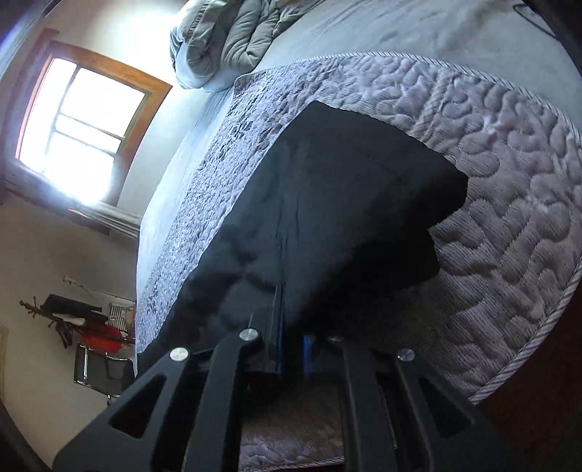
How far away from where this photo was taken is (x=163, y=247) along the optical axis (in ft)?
2.50

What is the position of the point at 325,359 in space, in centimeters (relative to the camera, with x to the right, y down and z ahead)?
(1.1, 4.0, 6.5)

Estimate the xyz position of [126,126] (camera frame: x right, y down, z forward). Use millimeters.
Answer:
(-1552, -1044, 1462)

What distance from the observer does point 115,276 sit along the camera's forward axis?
2.09m

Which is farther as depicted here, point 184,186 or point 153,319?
point 184,186

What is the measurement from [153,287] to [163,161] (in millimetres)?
1554

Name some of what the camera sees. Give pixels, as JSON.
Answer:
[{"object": "mattress", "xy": [509, 203]}, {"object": "bright window", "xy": [84, 127]}, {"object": "rumpled grey comforter", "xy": [226, 40]}, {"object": "pants", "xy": [327, 203]}]

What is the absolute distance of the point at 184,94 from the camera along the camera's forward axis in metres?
1.48

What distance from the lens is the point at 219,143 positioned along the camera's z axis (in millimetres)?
560

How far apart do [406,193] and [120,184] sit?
2.39 m

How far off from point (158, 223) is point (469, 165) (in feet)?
3.93

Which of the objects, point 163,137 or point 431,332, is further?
point 163,137

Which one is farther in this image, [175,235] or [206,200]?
[175,235]

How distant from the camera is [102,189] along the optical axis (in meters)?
1.60

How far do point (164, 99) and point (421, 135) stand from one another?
2098mm

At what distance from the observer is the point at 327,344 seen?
0.07 metres

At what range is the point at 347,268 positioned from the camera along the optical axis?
0.09 meters

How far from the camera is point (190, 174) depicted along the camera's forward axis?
0.77m
